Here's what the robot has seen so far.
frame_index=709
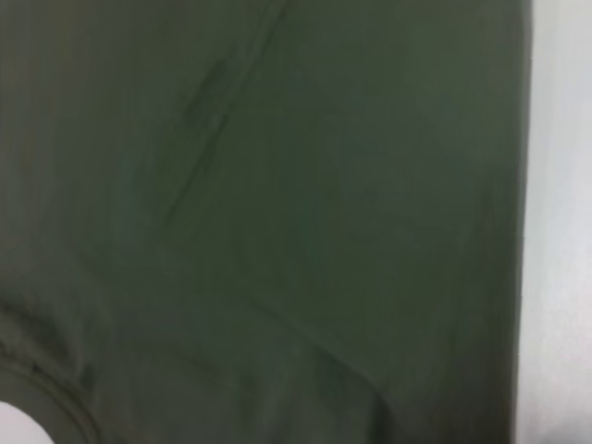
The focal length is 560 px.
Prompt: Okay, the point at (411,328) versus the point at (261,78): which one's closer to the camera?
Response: the point at (411,328)

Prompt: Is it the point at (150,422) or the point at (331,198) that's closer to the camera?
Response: the point at (331,198)

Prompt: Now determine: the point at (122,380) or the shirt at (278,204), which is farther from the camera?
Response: the point at (122,380)

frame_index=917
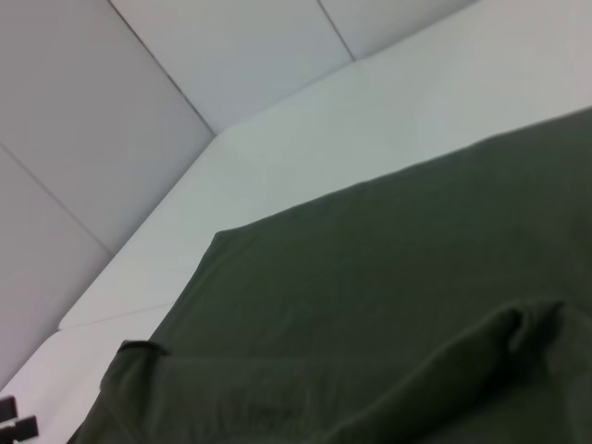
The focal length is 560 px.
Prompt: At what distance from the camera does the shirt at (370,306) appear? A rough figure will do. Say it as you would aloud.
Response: forty-five centimetres

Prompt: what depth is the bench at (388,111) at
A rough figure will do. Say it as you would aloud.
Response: seventy-six centimetres

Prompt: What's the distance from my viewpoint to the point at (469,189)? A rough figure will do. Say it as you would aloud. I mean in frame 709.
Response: twenty centimetres

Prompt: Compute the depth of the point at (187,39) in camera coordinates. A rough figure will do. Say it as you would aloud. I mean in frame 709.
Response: twenty-seven centimetres

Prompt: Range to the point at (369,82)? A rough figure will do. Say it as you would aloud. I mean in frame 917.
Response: ninety-one centimetres

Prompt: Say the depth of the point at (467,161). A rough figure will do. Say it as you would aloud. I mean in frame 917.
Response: fifty-three centimetres

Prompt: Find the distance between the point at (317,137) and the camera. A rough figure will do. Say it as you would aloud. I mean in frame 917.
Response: eighty-six centimetres

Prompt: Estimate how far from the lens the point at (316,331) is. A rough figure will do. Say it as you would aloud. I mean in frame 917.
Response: forty-seven centimetres

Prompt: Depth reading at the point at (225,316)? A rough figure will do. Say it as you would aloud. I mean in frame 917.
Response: fifty-nine centimetres

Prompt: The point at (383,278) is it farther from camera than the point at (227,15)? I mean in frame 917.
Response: nope

